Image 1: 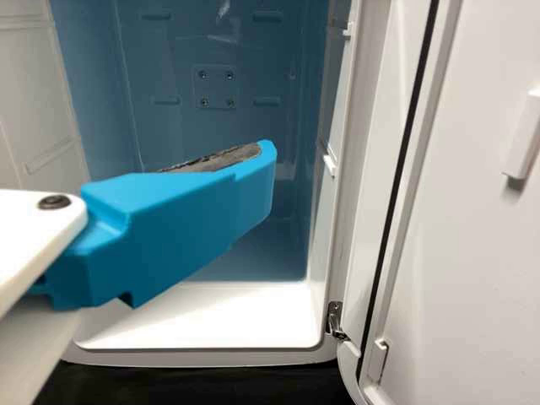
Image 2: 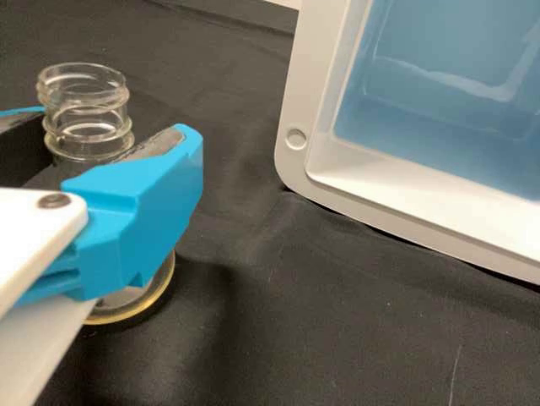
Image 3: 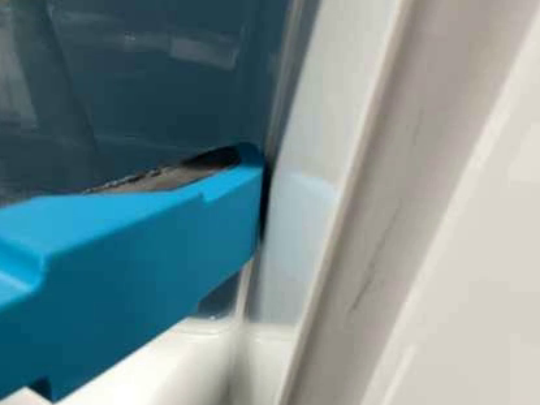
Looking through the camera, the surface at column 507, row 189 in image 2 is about 34 centimetres away.
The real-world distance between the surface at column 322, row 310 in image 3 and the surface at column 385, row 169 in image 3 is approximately 3 centimetres.
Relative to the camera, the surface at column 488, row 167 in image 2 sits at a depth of 37 centimetres.
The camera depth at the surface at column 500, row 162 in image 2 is 38 centimetres.
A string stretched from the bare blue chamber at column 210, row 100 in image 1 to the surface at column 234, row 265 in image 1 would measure 19 centimetres.
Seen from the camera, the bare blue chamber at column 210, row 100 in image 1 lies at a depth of 42 centimetres.
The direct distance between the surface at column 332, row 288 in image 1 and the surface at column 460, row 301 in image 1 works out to 11 centimetres.
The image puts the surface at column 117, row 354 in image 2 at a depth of 21 centimetres.
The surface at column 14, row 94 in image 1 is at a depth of 23 centimetres.
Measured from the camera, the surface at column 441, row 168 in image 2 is 36 centimetres away.
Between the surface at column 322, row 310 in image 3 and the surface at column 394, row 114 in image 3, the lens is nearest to the surface at column 394, row 114 in image 3.
